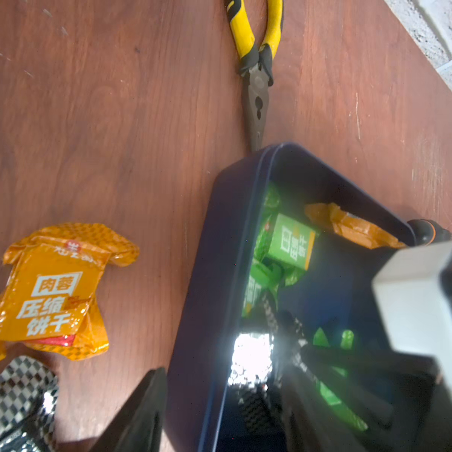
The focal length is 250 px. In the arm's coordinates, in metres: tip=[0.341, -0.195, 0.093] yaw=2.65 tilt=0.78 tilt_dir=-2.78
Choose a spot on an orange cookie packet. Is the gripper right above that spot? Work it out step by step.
Orange cookie packet: at (44, 313)
Where the gripper would land: (160, 325)
Error right in the image ≈ -0.060 m
Error up in the image ≈ 0.018 m
Image right, in the arm's axes = (cos(yaw), sin(yaw)) = (cos(2.65), sin(2.65)) = (-0.882, 0.472)
Image up, in the arm's axes = (-sin(yaw), cos(yaw)) = (-0.472, -0.882)
Move = error right · image right + error up · image up = -0.060 · (-0.882, 0.472) + 0.018 · (-0.472, -0.882) = (0.044, -0.044) m
Goal = tip + move = (0.341, -0.195) + (0.044, -0.044) = (0.385, -0.239) m
Length of the move = √(0.044² + (-0.044)²) = 0.062 m
Lined up (within 0.02 m)? 0.062 ≥ 0.02, so no
